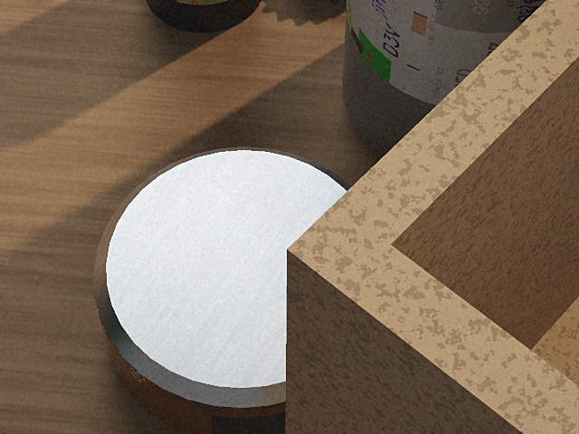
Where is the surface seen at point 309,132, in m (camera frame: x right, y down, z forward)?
(0.007, -0.028, 0.465)

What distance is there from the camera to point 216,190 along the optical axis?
411 mm

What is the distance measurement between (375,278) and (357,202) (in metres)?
0.015

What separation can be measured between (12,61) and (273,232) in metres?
0.130

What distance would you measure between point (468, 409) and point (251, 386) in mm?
149

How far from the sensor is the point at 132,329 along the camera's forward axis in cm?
38.8

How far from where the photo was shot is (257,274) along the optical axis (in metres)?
0.397

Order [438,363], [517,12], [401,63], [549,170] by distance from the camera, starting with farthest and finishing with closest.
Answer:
[401,63]
[517,12]
[549,170]
[438,363]

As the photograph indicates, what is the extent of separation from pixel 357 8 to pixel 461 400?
8.09 inches

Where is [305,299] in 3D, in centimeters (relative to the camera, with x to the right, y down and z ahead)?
(0.3, 1.5, 25.5)

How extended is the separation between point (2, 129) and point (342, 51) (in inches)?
4.62

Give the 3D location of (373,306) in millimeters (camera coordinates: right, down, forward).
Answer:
(14, 15, 239)

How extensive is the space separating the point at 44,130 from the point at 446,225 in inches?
9.01

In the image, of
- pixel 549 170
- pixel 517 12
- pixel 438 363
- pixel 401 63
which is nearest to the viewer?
pixel 438 363

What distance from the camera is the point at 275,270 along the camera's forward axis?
398 millimetres

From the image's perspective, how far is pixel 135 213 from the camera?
0.407m

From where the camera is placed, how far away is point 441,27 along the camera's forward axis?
39.2 centimetres

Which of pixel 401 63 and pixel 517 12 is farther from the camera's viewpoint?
pixel 401 63

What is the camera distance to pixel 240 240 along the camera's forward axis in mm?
403

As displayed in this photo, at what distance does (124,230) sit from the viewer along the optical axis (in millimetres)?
404

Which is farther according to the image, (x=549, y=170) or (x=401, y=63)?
(x=401, y=63)

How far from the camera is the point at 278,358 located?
0.383m

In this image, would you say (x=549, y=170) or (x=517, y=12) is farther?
(x=517, y=12)
